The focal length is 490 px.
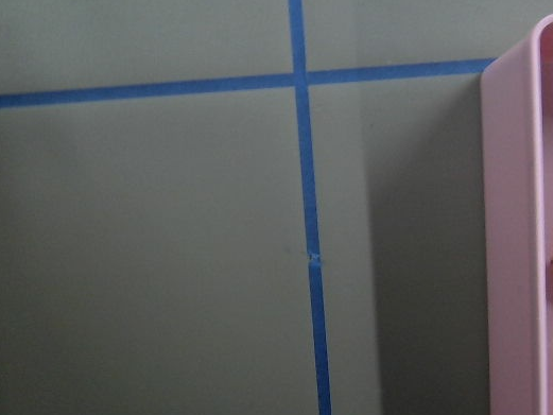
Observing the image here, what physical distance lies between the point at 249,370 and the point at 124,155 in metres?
0.193

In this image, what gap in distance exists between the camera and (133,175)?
0.378 metres

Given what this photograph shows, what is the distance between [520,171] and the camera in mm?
285

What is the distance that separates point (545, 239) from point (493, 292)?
5.8cm

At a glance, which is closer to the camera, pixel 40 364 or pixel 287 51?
pixel 287 51

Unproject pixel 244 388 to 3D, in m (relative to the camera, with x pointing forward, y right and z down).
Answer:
(0.393, -0.025, 0.144)

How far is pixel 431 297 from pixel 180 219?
0.662 feet

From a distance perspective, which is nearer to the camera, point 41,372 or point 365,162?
point 365,162

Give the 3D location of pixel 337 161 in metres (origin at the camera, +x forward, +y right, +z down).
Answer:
(0.369, 0.045, -0.034)

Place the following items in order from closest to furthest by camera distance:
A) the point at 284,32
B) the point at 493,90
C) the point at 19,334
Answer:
the point at 493,90 → the point at 284,32 → the point at 19,334

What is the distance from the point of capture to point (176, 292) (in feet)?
1.268

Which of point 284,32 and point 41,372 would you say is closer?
point 284,32

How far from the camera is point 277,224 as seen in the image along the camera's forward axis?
37.7 centimetres

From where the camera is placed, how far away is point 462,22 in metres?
0.353

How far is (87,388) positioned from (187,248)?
141mm

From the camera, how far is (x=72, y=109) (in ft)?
1.230

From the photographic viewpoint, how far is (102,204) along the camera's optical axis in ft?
1.252

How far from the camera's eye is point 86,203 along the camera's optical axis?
382mm

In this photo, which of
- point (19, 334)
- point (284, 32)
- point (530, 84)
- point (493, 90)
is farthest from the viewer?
point (19, 334)

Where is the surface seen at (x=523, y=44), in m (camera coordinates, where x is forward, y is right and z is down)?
(0.267, 0.136, -0.090)

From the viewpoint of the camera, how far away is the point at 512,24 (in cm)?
35.2

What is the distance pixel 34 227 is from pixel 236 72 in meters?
0.194

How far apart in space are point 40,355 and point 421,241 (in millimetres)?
312
